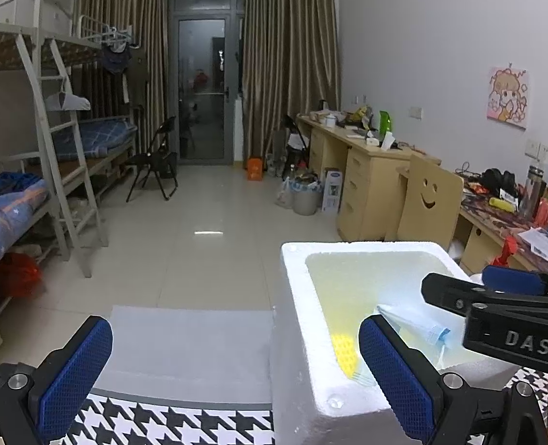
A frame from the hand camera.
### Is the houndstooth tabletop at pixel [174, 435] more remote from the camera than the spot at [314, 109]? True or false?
false

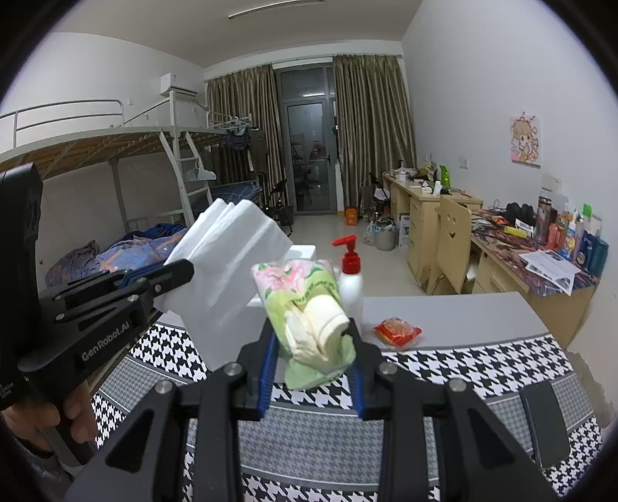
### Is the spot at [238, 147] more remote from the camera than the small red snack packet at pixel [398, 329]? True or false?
true

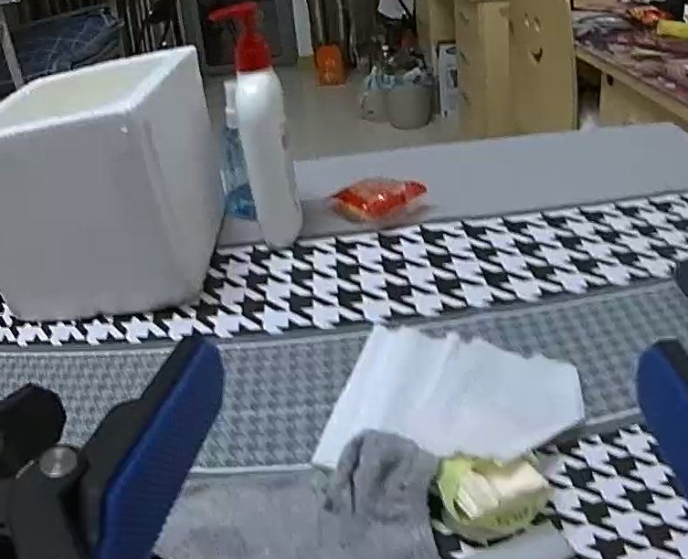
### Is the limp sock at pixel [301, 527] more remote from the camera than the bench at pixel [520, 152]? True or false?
false

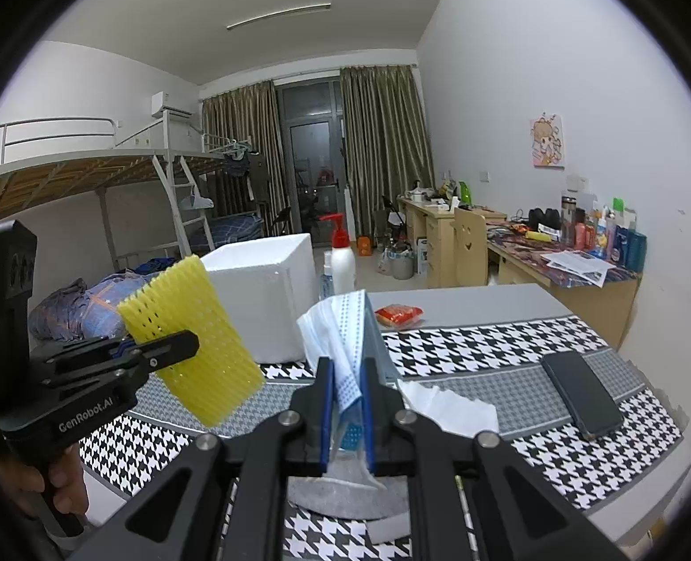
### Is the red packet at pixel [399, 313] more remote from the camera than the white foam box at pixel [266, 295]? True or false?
true

